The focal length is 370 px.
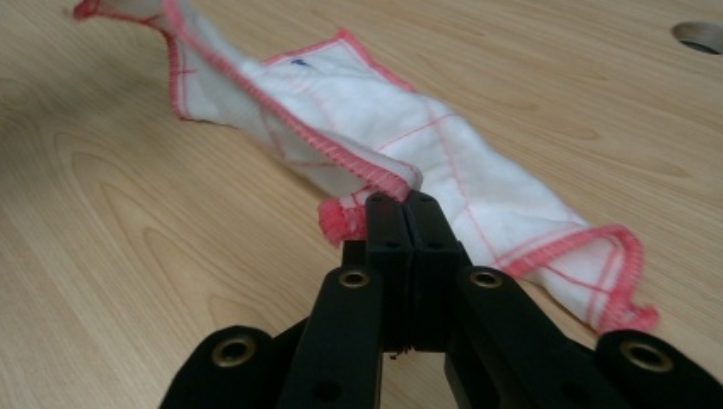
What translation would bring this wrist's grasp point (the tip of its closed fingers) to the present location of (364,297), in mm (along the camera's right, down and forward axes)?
(-8, 11, -44)

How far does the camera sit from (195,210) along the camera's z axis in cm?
20.6

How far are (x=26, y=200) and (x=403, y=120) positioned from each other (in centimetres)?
22.2

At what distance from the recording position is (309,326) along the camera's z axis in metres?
0.060

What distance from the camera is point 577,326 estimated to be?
16.2 cm

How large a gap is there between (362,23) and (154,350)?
0.946ft

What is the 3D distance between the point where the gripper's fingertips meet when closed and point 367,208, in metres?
0.015

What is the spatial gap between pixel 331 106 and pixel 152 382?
155 mm

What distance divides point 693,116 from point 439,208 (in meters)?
0.245

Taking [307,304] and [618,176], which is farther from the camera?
[618,176]

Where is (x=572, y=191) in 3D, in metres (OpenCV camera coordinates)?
(0.118, -0.007, 0.206)

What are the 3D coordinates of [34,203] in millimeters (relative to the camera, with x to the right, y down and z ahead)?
(-188, 0, 213)

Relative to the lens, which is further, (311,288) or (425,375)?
(311,288)

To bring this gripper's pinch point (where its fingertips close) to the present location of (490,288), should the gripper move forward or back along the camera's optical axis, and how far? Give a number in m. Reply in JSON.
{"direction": "back", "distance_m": 0.042}

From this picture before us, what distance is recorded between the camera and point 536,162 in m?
0.219

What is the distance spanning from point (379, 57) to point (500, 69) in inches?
3.61

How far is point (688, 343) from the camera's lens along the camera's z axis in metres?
0.156

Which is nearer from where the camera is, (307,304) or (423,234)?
(423,234)

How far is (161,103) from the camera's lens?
264 mm

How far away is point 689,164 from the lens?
8.46 inches

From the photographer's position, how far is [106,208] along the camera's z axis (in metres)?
0.208

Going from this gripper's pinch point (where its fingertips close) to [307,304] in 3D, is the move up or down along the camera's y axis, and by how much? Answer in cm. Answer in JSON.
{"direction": "down", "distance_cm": 4.0}

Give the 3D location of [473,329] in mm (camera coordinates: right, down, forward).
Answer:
(20, 22, 65)

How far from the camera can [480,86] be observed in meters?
0.264

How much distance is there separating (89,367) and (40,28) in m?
0.337

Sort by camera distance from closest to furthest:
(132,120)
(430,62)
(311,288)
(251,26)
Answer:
(311,288) → (132,120) → (430,62) → (251,26)

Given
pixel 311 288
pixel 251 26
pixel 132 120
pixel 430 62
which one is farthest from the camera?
pixel 251 26
